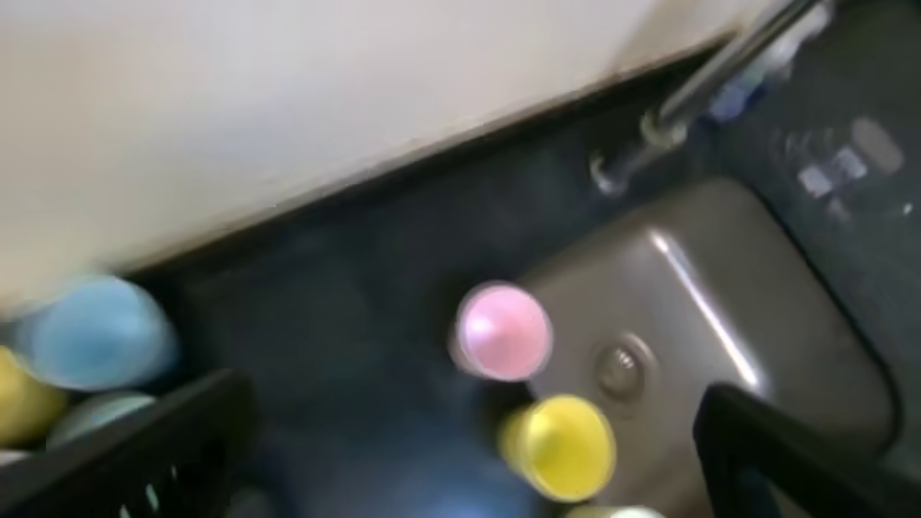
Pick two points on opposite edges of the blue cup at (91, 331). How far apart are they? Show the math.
Actual span ≈ 7.6 cm
Edge pixels: (66, 292), (126, 387)
Span in the image = √((126 - 66)² + (387 - 292)²) = 112 px
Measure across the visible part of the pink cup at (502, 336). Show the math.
Actual span ≈ 8.0 cm
Edge pixels: (492, 379), (515, 286)
Span in the image = √((515 - 492)² + (379 - 286)²) = 96 px
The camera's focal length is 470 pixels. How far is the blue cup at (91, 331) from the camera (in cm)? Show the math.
Depth = focal length × actual span / span in the image = 470 × 7.6 / 112 = 31.9 cm
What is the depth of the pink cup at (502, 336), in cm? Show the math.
Depth = focal length × actual span / span in the image = 470 × 8.0 / 96 = 39.2 cm
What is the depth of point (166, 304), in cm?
38.2
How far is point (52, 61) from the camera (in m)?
0.20
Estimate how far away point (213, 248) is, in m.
0.39
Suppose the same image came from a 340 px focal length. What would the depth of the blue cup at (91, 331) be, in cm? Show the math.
Depth = focal length × actual span / span in the image = 340 × 7.6 / 112 = 23.1 cm
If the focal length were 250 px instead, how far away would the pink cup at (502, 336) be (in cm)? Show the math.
Depth = focal length × actual span / span in the image = 250 × 8.0 / 96 = 20.8 cm
